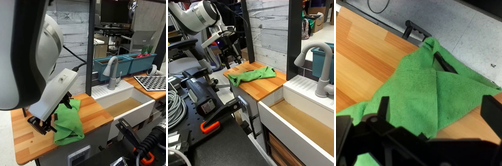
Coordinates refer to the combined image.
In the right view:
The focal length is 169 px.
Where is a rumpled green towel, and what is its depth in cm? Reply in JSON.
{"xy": [414, 92], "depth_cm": 23.3}
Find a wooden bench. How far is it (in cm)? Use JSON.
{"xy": [359, 62], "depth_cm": 29.2}
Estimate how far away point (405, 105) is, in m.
0.238
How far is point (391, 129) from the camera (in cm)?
9.7
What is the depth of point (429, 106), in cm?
23.2
